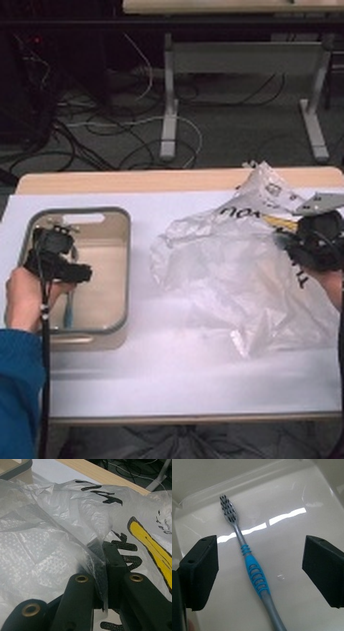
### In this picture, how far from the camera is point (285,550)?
154 mm

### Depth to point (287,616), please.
139 mm

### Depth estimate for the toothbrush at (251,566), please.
140 mm

